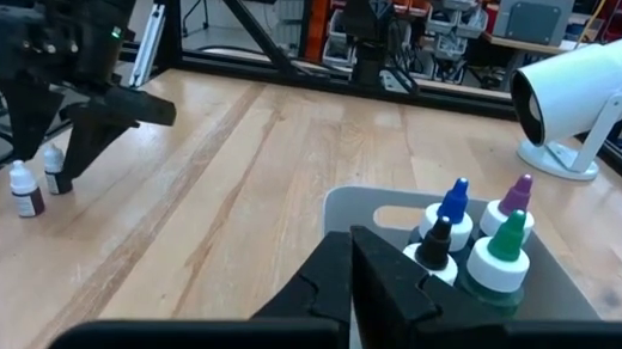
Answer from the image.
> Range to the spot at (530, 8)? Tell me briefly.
From the viewpoint of this photo, the spot at (530, 8) is 196.5 centimetres away.
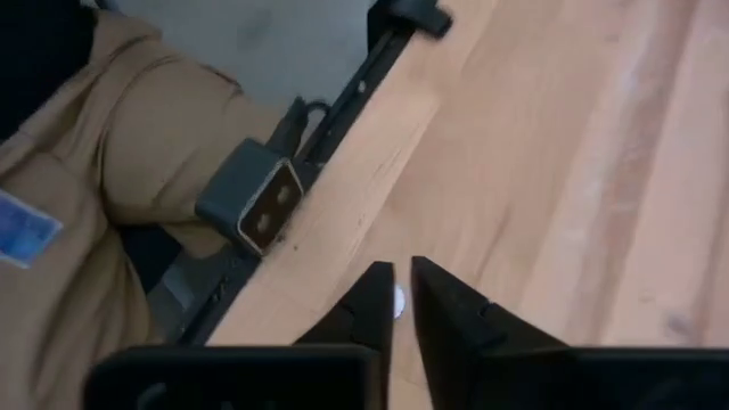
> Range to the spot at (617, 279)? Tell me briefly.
From the viewpoint of this photo, the spot at (617, 279) is 20.8 centimetres away.
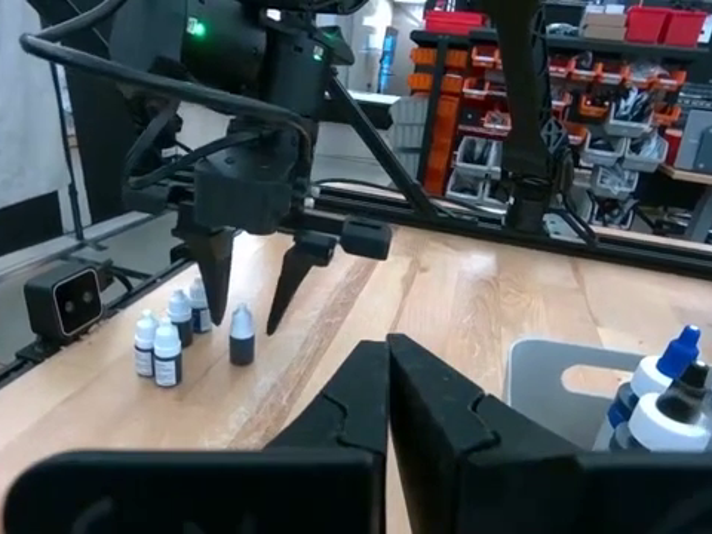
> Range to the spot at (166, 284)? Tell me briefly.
From the viewpoint of this photo, the spot at (166, 284) is 46.9 centimetres away.
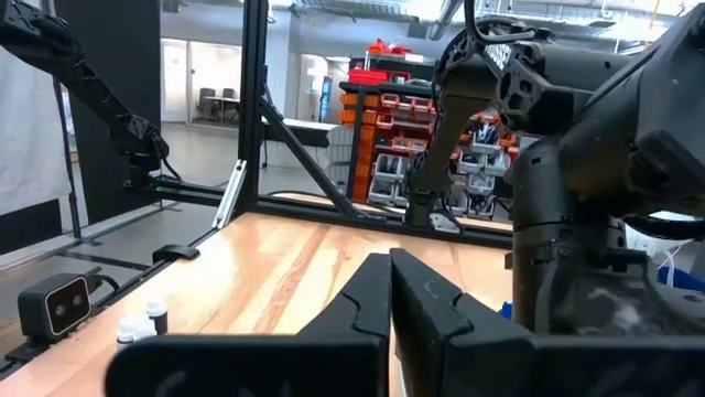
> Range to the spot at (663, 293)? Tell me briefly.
From the viewpoint of this photo, the spot at (663, 293) is 15.5 centimetres away.
